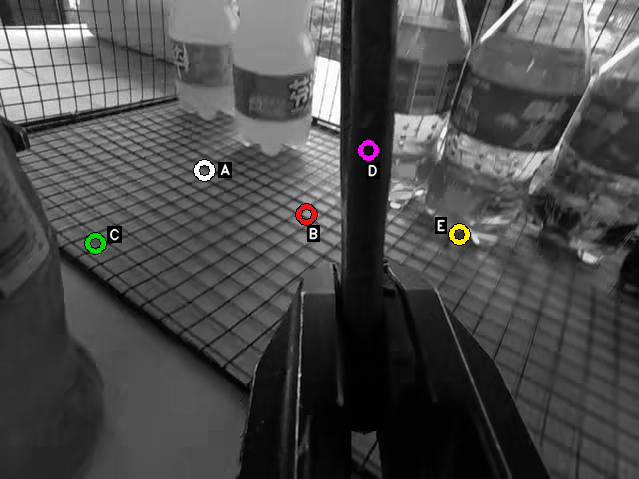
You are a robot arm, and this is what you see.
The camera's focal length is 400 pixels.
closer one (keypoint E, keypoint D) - Keypoint D.
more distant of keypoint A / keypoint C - Keypoint A.
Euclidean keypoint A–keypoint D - 10.6 in.
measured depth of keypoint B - 11.0 in.
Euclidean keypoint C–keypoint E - 8.7 in.
